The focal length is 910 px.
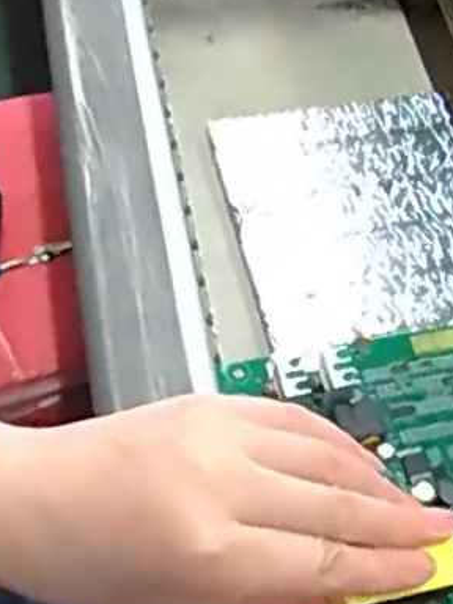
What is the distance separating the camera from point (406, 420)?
1.221ft

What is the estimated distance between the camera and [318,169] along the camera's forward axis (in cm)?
55.3

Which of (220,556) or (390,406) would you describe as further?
(390,406)

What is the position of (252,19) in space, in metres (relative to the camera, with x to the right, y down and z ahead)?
(0.018, -0.195, 0.628)

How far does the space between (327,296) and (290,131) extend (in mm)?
116

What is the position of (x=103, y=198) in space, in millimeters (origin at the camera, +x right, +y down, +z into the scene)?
(-54, -45, 409)

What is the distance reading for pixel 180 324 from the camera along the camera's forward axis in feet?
1.23

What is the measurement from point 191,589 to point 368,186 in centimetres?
33.5

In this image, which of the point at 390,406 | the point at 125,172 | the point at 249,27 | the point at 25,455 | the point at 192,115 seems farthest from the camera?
the point at 249,27

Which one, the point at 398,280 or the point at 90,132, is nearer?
the point at 90,132

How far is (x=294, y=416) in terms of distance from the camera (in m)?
0.30

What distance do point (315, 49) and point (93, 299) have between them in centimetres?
31.3

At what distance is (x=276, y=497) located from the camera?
0.902ft

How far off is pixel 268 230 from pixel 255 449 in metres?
0.27

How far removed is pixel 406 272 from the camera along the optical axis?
51.8cm

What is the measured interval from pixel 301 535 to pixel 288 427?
0.122ft

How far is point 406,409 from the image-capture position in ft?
1.23

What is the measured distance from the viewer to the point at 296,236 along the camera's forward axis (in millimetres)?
534

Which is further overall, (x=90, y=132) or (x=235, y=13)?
(x=235, y=13)

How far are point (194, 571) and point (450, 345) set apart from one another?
0.18 m

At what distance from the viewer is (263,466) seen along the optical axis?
0.28m

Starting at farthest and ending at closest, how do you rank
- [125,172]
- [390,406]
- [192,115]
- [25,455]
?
[192,115] → [125,172] → [390,406] → [25,455]

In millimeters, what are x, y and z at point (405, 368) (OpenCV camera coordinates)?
(76, 28, 384)
